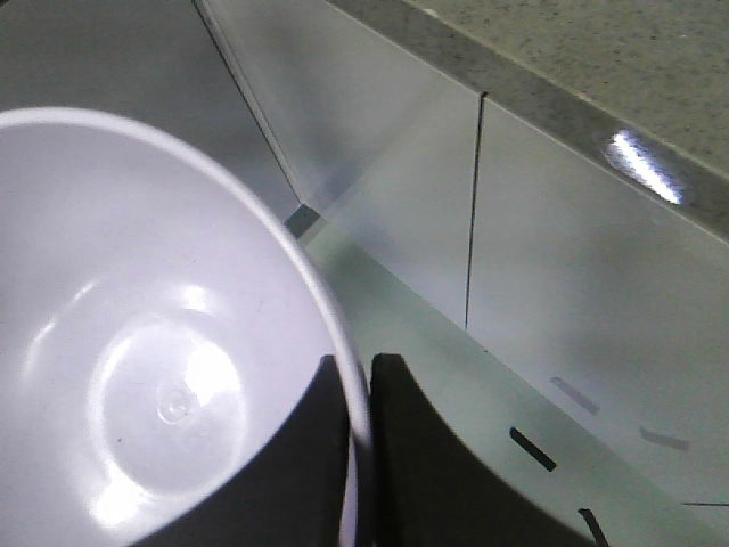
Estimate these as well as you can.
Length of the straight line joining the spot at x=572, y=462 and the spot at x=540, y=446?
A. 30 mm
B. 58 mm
B.
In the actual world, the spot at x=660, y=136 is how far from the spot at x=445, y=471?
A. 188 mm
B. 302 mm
B.
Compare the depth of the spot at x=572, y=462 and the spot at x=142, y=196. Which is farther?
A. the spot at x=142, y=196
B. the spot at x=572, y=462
B.
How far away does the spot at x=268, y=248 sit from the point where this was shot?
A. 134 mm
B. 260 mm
A.
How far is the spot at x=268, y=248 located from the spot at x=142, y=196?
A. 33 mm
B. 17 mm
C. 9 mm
A.
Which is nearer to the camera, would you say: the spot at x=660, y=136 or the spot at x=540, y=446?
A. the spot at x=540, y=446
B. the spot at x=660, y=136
B.
